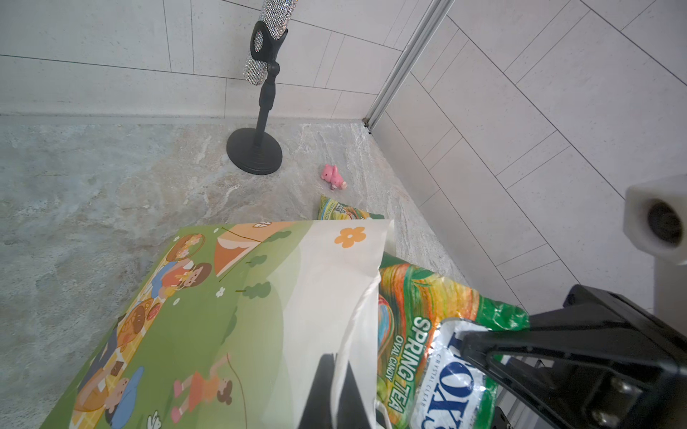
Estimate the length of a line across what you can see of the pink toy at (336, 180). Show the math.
True span ≈ 6.7 cm
Edges: (324, 167), (344, 188)
Apparent span = √((344 − 324)² + (188 − 167)²) = 29 px
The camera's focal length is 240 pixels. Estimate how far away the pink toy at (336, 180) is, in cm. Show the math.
Distance = focal length × true span ÷ apparent span = 240 × 6.7 ÷ 29 = 55.4 cm
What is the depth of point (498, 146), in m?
0.542
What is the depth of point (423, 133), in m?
0.674
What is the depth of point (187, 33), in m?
0.398
